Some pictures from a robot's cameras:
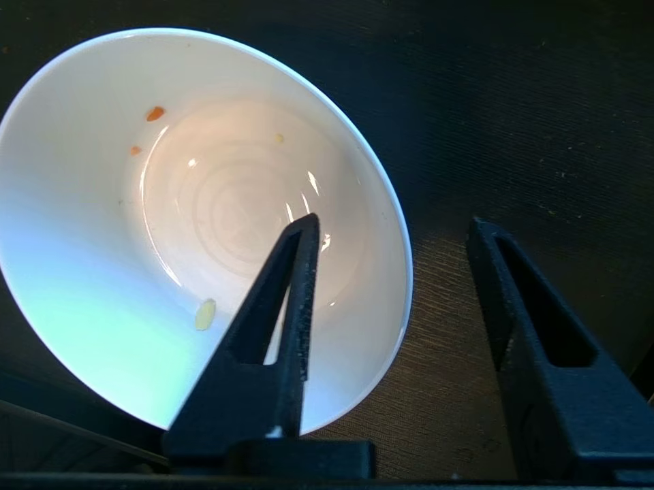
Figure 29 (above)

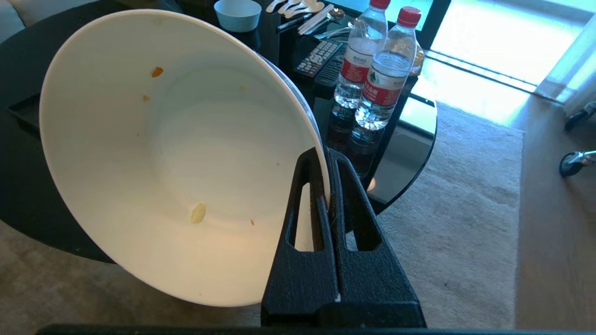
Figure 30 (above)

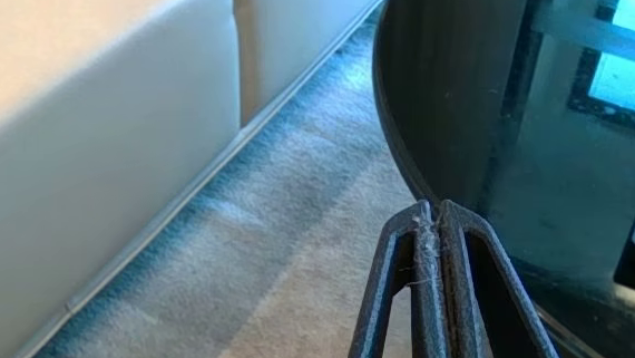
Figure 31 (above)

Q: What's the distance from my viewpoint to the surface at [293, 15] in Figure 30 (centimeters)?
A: Maybe 87.7 cm.
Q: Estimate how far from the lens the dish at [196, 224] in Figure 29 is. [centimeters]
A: The depth is 15.4 cm.
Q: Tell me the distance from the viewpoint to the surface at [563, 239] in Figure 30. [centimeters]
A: About 99.4 cm.
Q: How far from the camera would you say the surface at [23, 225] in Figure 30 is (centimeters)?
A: Close to 37.0 cm.
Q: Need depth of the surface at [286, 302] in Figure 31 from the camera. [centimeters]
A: About 103.7 cm from the camera.
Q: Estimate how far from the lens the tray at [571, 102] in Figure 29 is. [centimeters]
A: The depth is 12.7 cm.
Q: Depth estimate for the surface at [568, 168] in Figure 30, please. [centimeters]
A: Depth: 117.5 cm.
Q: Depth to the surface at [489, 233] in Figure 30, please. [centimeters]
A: Close to 97.4 cm.
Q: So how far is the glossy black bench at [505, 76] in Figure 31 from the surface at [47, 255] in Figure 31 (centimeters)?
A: approx 49.6 cm
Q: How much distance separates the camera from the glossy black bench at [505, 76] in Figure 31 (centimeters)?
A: The depth is 66.9 cm.
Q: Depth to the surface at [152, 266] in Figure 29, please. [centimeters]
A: It's about 15.6 cm away.
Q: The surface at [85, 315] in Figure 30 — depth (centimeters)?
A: 70.0 cm or so.
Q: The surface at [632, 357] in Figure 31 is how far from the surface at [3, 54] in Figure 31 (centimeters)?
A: approx 60.3 cm
